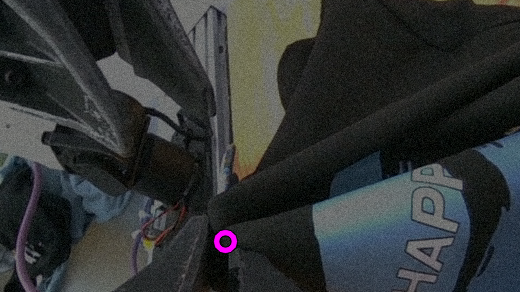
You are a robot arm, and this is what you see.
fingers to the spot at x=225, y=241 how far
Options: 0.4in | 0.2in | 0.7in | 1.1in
1.1in
